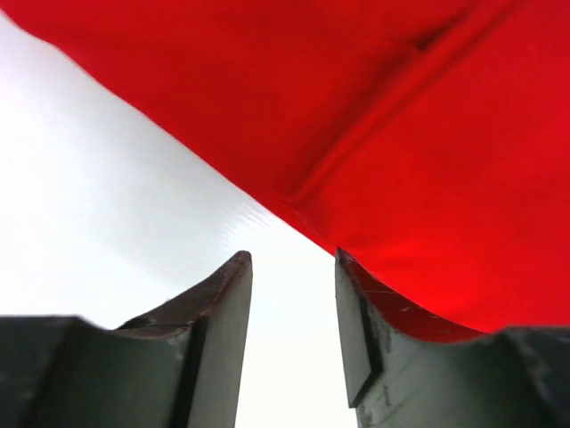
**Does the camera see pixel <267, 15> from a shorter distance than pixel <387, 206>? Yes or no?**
Yes.

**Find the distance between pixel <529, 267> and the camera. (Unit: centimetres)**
18.0 centimetres.

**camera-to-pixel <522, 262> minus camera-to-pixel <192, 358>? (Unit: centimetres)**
11.8 centimetres.

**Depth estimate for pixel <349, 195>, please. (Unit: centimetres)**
17.3 centimetres.

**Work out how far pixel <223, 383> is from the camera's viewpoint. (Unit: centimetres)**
8.6 centimetres.

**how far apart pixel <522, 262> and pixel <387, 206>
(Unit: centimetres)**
7.8 centimetres.

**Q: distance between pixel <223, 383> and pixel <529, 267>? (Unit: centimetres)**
17.1 centimetres.

